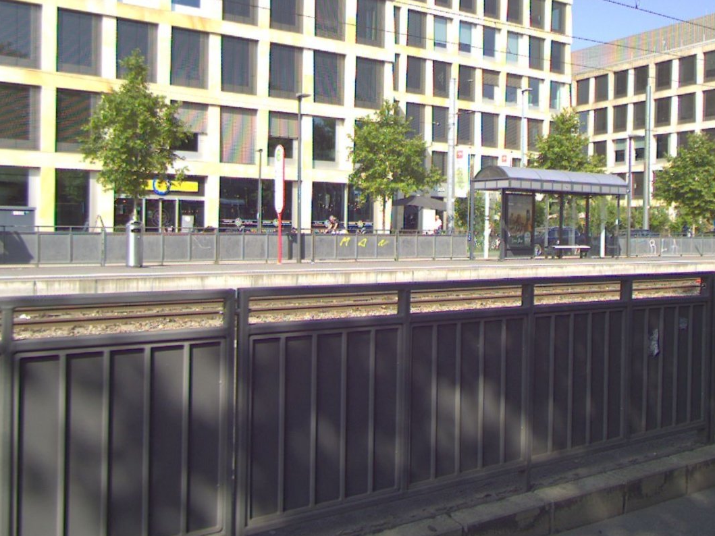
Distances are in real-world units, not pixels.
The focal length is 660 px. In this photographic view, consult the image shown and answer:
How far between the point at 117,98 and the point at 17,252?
41.7 ft

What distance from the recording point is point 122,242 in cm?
1563

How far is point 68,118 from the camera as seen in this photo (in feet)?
106

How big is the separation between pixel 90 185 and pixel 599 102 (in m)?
61.3

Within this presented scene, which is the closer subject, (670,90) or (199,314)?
(199,314)

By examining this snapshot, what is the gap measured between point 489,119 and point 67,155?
3820cm

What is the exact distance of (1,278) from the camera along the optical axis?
1154cm

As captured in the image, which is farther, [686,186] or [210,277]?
[686,186]

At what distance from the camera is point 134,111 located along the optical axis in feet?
88.1

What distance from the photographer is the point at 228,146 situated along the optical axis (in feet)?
119

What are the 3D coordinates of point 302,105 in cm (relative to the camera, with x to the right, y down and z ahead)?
(-317, -905, 3816)

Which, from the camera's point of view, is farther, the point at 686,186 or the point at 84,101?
the point at 686,186

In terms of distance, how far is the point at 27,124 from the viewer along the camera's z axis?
31528 mm

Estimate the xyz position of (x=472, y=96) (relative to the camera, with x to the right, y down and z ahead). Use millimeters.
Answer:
(10235, -14651, 57946)

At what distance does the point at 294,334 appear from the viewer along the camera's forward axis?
6402mm

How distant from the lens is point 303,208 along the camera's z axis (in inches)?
1524

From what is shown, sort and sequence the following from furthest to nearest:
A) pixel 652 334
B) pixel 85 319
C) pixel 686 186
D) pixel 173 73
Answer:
pixel 686 186
pixel 173 73
pixel 85 319
pixel 652 334

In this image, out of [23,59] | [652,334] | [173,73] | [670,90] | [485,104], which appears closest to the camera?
[652,334]

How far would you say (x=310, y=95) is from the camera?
38.8 meters

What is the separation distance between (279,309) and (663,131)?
6775 centimetres

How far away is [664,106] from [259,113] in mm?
50344

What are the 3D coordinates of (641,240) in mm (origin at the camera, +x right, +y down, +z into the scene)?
(11488, -1065, 26613)

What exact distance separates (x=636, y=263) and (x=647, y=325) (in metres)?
17.7
